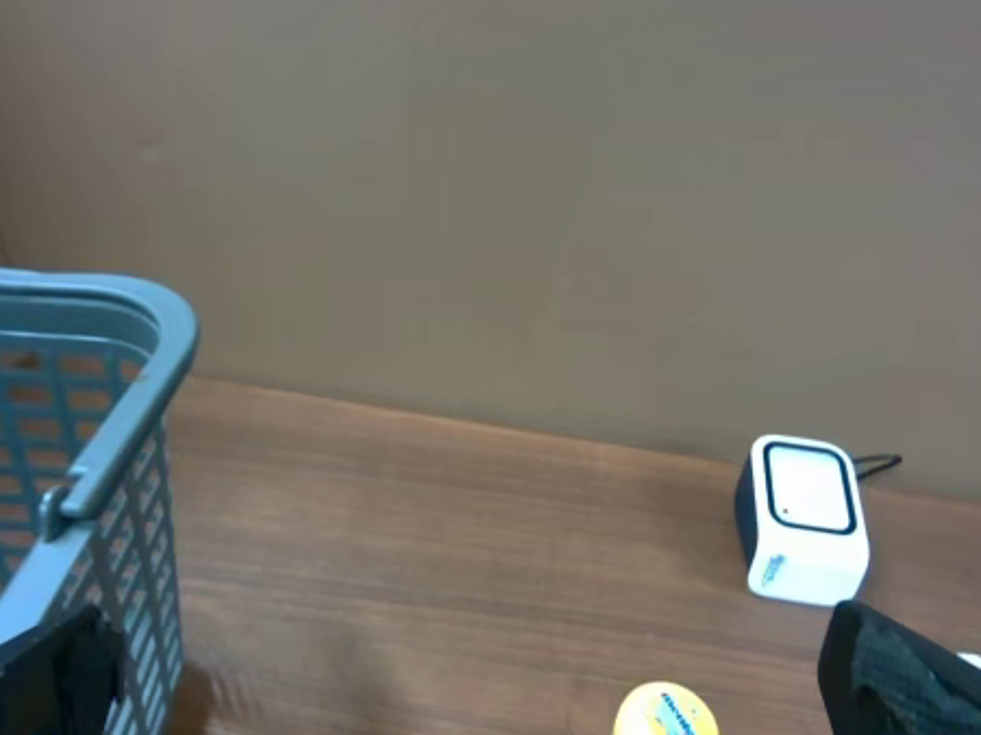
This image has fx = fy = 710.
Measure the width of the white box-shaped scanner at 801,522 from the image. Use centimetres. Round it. ~10 centimetres
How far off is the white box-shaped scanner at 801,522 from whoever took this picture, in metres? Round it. ~0.57 metres
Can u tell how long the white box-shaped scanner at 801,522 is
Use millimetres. ~141 millimetres
